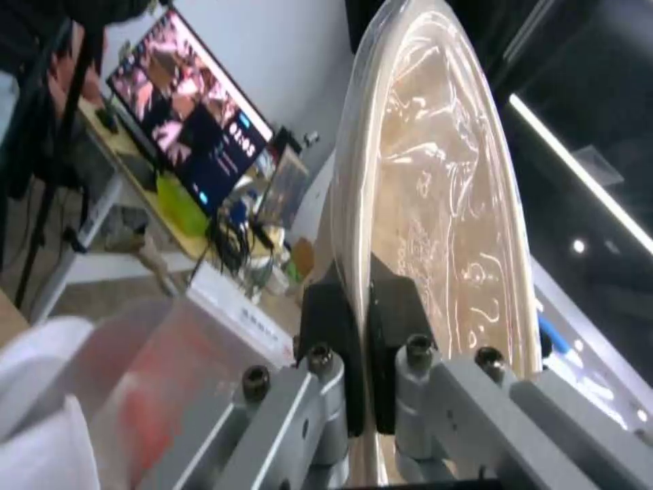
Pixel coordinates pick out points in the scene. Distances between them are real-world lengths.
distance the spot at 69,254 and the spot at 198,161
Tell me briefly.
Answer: Somewhere around 0.56 meters.
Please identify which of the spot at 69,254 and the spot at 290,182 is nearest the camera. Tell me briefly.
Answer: The spot at 69,254, I think.
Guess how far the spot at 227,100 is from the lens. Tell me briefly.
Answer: 1.43 meters or so.
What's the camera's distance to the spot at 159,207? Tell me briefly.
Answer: 1.31 meters, roughly.
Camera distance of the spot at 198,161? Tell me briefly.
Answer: It's about 1.42 meters away.
